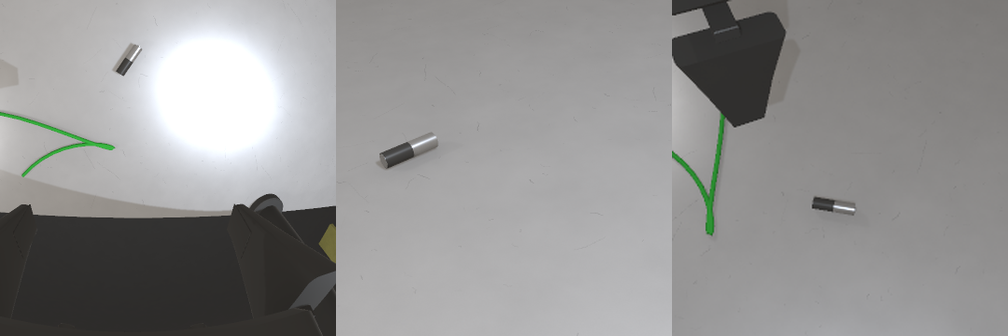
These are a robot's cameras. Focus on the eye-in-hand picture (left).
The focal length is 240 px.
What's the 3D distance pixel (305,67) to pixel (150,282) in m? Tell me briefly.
The distance separating pixel (305,67) and pixel (150,282) is roughly 1.604 metres.

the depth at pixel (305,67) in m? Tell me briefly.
Along the camera's viewing axis, pixel (305,67) is 0.381 metres out.

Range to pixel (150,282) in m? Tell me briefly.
Measured from the camera, pixel (150,282) is 1.566 metres away.

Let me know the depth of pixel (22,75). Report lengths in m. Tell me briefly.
From the viewpoint of this photo, pixel (22,75) is 0.299 metres away.

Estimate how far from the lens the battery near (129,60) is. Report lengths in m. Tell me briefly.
In camera coordinates, the battery near (129,60) has a depth of 0.314 metres.

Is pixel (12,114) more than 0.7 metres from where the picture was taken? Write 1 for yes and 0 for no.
0

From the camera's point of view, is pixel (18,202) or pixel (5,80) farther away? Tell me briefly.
In this photo, of pixel (5,80) and pixel (18,202), the more distant one is pixel (18,202).

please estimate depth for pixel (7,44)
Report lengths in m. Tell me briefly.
The depth of pixel (7,44) is 0.270 metres.

